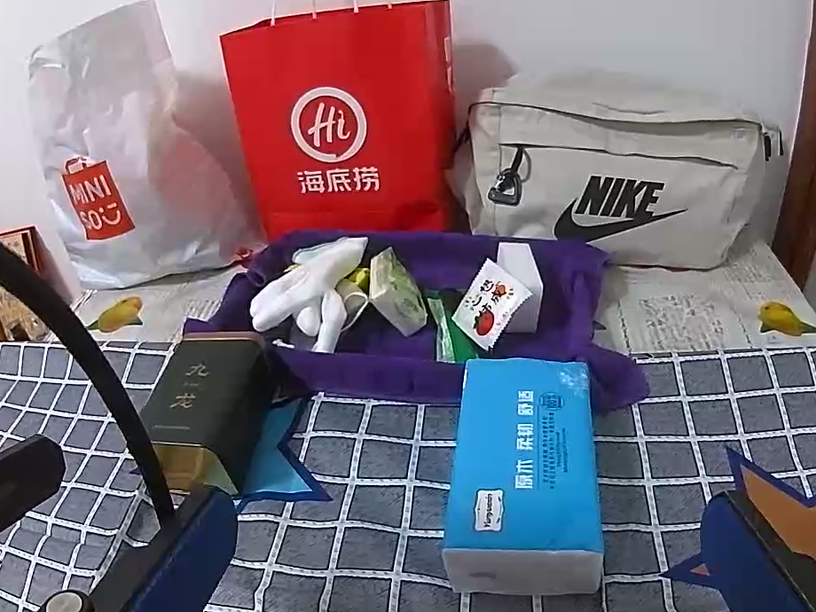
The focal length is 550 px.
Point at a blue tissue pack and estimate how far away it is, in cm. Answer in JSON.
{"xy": [525, 509], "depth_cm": 28.9}
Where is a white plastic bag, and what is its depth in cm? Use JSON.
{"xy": [140, 201], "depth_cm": 50.2}
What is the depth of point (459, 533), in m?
0.282
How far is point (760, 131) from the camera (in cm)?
54.7
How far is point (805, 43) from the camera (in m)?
0.570
